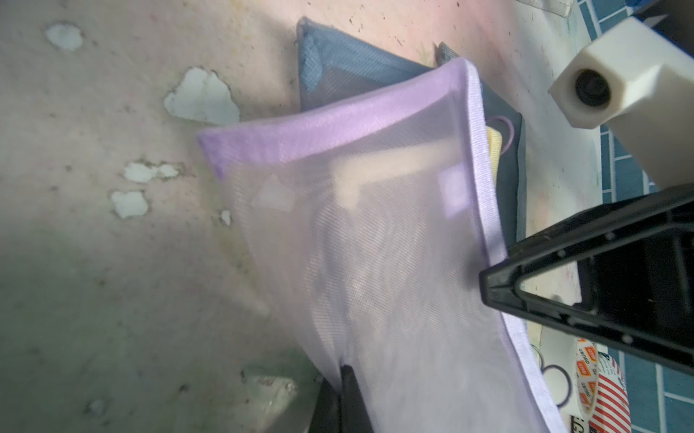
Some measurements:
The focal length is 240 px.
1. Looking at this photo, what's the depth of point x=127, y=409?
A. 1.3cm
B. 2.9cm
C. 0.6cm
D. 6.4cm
D
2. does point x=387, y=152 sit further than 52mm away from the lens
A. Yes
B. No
A
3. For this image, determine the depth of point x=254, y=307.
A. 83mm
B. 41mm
A
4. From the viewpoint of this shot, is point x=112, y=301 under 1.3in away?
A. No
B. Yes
A
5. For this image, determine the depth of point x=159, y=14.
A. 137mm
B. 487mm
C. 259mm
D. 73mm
D
